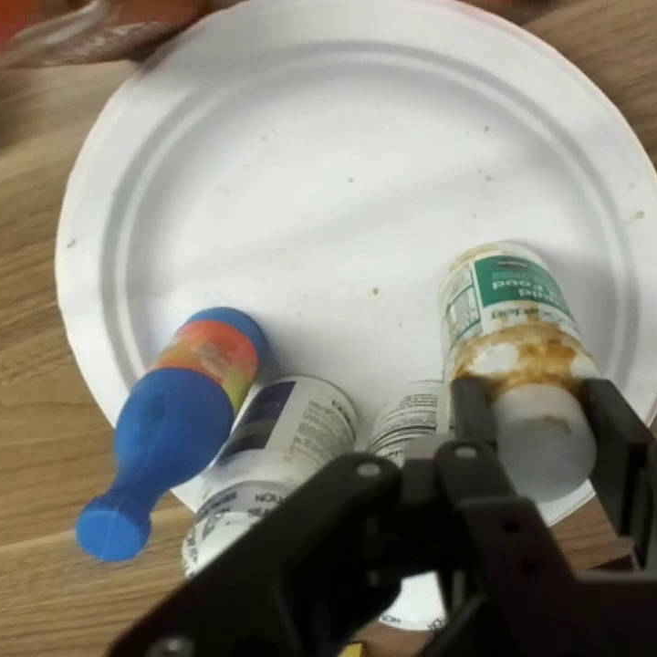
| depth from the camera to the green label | 0.20 m |
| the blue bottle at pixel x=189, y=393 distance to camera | 0.20 m |
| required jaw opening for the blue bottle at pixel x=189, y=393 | 0.03 m |
